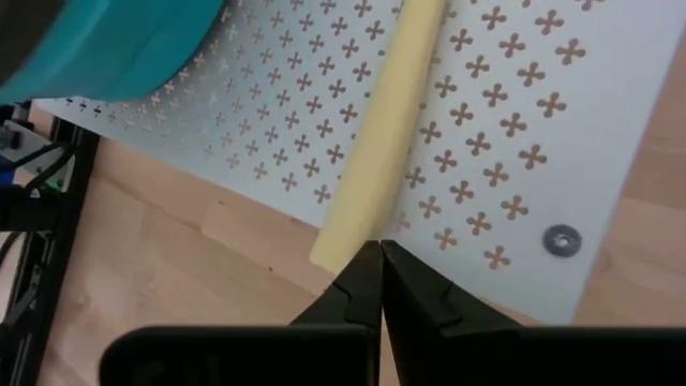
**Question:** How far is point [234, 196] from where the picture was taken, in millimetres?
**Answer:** About 332 millimetres.

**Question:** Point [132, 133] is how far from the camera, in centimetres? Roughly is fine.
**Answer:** About 19 centimetres.

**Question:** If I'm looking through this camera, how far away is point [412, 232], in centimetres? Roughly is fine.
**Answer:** About 12 centimetres.

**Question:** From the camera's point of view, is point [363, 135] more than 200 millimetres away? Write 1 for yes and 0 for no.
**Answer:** 0

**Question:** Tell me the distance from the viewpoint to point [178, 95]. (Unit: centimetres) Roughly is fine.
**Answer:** About 17 centimetres.

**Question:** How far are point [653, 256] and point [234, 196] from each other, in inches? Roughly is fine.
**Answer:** About 12 inches.

